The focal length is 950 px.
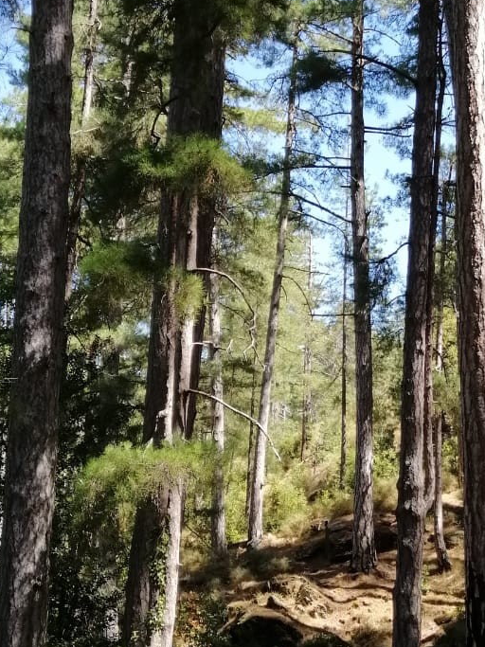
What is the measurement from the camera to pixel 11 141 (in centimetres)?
2048

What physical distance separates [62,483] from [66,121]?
5125 millimetres

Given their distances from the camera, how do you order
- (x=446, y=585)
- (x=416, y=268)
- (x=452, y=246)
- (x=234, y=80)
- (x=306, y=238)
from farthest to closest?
(x=306, y=238), (x=446, y=585), (x=452, y=246), (x=234, y=80), (x=416, y=268)

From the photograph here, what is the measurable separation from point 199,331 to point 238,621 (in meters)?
7.64

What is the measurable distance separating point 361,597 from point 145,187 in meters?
12.0

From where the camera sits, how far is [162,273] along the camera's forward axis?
331 inches

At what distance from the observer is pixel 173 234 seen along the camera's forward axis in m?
8.84

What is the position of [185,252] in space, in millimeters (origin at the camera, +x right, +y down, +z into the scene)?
(-522, -667, 8923)

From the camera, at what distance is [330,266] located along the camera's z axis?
2908cm

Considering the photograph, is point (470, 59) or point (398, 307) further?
point (398, 307)

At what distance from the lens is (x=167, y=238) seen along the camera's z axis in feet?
29.2

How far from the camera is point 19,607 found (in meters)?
7.54

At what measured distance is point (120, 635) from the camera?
9054mm

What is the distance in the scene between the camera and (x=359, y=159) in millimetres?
19456

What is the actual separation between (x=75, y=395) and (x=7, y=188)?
30.5 feet

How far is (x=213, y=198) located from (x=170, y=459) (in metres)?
2.46

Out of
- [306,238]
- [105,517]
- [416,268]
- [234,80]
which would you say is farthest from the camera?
[306,238]

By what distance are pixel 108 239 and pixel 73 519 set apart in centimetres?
290

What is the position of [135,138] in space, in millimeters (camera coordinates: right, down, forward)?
(-1257, -2217, 11477)

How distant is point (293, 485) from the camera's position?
1053 inches

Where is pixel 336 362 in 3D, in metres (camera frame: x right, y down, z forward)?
(4.19, 1.70, 41.55)

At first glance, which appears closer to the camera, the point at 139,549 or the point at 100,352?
the point at 139,549
